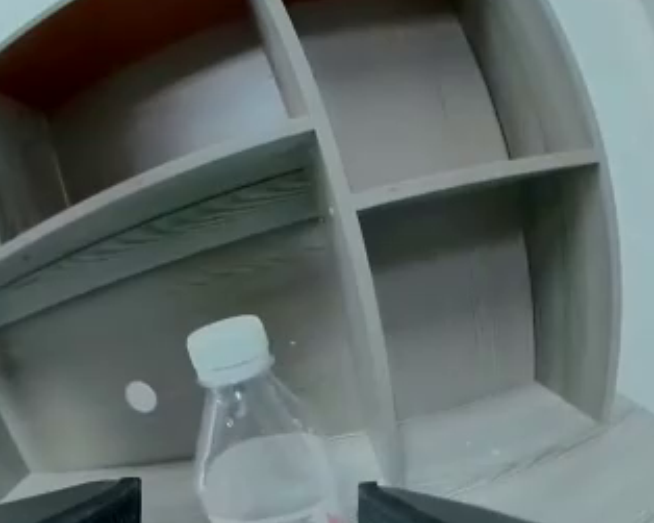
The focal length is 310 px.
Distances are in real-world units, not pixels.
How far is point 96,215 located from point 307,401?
32.0 centimetres

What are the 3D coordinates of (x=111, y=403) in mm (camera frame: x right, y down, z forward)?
(-302, 196, 342)

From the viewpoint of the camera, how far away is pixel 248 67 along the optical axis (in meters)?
0.345

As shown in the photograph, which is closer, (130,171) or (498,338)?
(130,171)

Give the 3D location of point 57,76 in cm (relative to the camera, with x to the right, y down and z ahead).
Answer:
(-29.6, -24.4, 27.0)

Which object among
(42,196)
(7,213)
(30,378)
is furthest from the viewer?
(30,378)

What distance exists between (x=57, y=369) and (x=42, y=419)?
0.369ft

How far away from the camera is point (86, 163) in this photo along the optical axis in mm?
324

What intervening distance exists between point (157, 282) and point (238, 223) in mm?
127

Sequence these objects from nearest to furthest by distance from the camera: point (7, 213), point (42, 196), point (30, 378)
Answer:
point (7, 213)
point (42, 196)
point (30, 378)

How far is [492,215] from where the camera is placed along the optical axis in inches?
14.96

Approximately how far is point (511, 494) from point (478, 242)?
0.881ft

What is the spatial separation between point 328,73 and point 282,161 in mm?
149

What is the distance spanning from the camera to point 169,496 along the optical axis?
280 mm

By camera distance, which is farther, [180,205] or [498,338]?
[498,338]

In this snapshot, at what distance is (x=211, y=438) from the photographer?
0.346ft

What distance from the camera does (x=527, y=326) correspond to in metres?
0.395

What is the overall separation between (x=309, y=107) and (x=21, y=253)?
289 mm

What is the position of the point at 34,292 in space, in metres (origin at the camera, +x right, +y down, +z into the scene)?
(-0.385, 0.024, 0.302)

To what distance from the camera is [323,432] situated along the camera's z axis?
1.235ft

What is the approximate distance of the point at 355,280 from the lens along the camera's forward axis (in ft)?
0.802

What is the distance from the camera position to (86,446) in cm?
33.5

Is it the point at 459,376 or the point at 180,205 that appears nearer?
the point at 180,205
